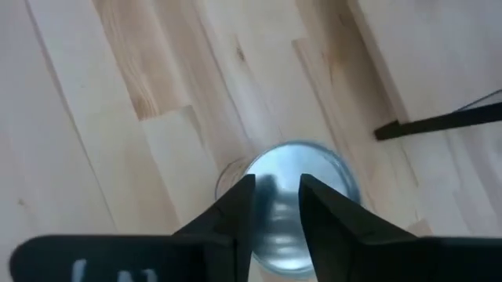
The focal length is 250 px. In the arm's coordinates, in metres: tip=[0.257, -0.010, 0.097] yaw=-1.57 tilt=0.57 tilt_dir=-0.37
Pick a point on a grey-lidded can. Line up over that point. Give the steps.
Grey-lidded can: at (296, 157)
Where the gripper would land: (271, 185)
Gap right in the image ≈ 0.014 m
Gap up in the image ≈ 0.014 m
Image right, in the arm's axes = (cos(yaw), sin(yaw)) = (cos(-1.57), sin(-1.57)) = (0.001, -1.000)
Image up, in the arm's axes = (-sin(yaw), cos(yaw)) = (1.000, 0.001)
Move = gap right × image right + gap up × image up = 0.014 × (0.001, -1.000) + 0.014 × (1.000, 0.001) = (0.014, -0.014) m
New position = tip + move = (0.257, -0.010) + (0.014, -0.014) = (0.271, -0.024) m
Length of the move = √(0.014² + (-0.014)²) = 0.01980 m
Lined up before the move (within 0.02 m)? 0.01980 < 0.02, so yes
